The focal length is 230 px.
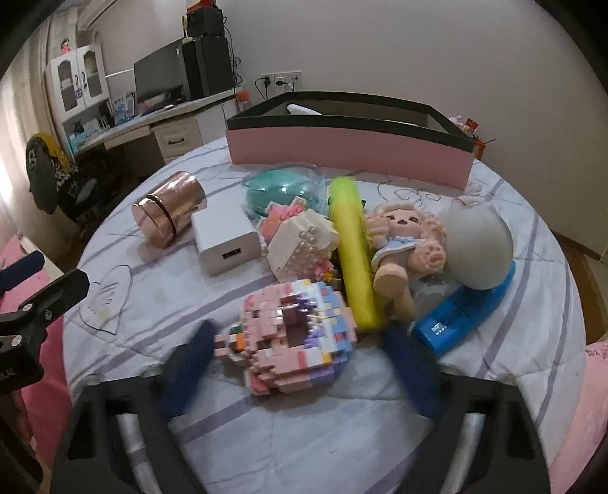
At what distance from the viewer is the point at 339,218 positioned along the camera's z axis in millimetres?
135

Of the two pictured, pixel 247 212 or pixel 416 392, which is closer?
pixel 416 392

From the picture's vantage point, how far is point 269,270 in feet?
0.465

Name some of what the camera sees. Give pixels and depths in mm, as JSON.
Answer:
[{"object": "pink brick model", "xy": [288, 334], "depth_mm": 97}]

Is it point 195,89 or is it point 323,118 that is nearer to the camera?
point 323,118

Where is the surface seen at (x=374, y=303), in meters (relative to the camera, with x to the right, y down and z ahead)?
(0.036, 0.021, 0.107)

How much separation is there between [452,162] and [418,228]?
0.144 m

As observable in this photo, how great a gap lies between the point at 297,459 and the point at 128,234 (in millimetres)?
223

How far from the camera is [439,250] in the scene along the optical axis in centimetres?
9.6

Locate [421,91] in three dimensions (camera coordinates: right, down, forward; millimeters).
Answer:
(675, -932, 905)

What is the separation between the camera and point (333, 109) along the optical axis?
0.367 metres

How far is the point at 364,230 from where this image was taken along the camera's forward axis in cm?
12.7

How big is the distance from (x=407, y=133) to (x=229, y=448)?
0.884 feet

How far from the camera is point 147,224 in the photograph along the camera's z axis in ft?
0.493

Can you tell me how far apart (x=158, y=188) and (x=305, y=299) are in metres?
0.147

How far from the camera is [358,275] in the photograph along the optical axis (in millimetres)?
112

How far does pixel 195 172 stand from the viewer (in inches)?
9.97
